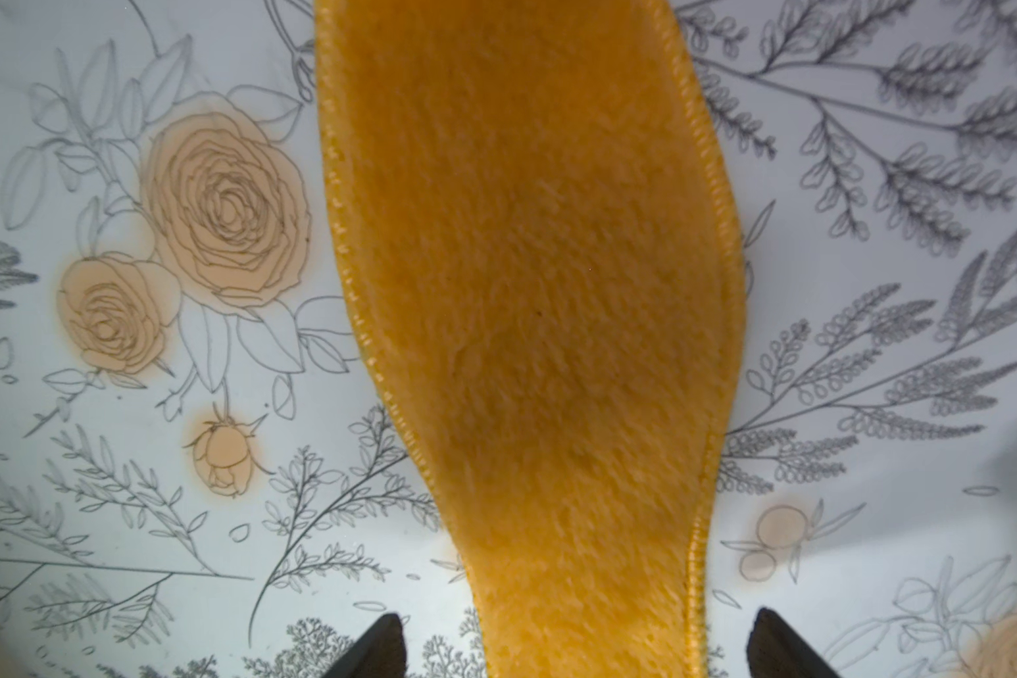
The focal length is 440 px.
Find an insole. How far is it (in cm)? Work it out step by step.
Pixel: (534, 221)
Opposite edges: (381, 394), (738, 361)
Size in the image = sqrt((738 - 381)**2 + (394 - 361)**2) = 359 px
True size ~ 7.9 cm
Distance = focal length * true size / size in the image = 440 * 7.9 / 359 = 9.7 cm
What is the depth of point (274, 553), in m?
0.119
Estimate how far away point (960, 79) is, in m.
0.080
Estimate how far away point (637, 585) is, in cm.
10.8
